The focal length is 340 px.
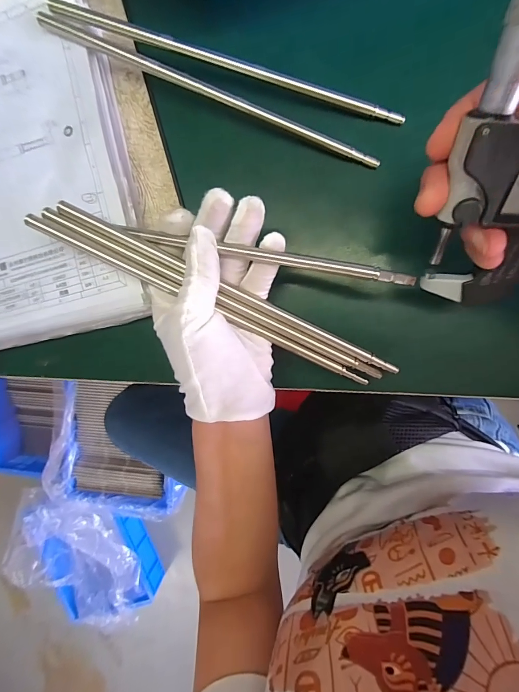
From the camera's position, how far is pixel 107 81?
9.54 inches

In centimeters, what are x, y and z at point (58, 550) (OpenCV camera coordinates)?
(-60.3, 61.1, 103.1)

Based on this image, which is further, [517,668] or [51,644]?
[51,644]

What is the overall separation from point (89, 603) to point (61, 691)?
1.482ft

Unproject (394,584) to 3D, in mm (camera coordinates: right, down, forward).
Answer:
(84, 147, 213)

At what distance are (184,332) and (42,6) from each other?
9.17 inches

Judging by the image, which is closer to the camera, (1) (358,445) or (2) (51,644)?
(1) (358,445)

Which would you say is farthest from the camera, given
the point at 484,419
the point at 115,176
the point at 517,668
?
the point at 484,419

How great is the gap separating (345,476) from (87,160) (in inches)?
13.10

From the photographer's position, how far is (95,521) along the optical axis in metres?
0.985

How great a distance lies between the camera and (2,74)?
23.9 centimetres

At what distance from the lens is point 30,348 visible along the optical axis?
28.3 cm

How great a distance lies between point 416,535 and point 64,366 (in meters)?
0.302

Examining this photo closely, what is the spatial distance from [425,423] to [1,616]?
165.5cm

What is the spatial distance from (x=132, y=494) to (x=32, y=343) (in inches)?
29.65

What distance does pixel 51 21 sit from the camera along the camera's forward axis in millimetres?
223

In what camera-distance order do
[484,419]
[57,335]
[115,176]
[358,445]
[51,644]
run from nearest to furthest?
[115,176], [57,335], [358,445], [484,419], [51,644]

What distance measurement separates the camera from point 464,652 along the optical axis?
16.9 centimetres

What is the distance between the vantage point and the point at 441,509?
0.778 ft

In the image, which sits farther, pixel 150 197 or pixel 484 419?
pixel 484 419

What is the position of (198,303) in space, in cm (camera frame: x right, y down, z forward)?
(-3.6, -2.4, 20.0)

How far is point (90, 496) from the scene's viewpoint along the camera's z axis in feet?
2.923

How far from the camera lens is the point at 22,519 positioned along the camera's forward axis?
98.6 cm
